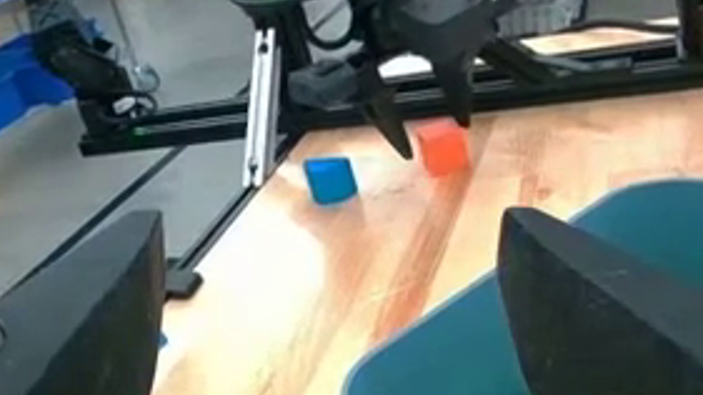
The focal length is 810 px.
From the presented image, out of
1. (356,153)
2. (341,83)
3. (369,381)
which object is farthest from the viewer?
(356,153)

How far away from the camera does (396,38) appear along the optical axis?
22.68 inches

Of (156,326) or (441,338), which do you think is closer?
(156,326)

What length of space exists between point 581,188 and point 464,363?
0.797ft

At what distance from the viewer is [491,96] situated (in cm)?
68.8

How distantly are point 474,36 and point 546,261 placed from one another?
48.8 cm

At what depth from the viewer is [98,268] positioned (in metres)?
0.08

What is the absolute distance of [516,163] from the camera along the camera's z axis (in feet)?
1.97

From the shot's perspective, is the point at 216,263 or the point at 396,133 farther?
the point at 396,133

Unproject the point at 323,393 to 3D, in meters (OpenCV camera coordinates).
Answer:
(-0.016, 0.098, 0.427)

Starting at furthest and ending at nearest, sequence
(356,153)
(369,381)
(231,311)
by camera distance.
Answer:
(356,153) → (231,311) → (369,381)

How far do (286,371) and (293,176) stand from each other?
25.2 cm

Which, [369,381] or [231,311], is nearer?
[369,381]

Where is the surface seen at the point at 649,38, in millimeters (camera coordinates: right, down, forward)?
(246, -135, 700)

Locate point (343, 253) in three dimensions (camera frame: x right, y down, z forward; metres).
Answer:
(-0.007, 0.036, 0.544)

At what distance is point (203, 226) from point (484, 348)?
33.6cm

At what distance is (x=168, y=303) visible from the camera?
0.54 m

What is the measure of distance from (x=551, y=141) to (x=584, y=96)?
0.240ft

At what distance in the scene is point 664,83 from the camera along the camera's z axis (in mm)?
642

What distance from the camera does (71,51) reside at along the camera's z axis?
0.77 m

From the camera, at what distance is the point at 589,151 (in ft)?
1.93

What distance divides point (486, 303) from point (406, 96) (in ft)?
1.33

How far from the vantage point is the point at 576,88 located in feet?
2.18
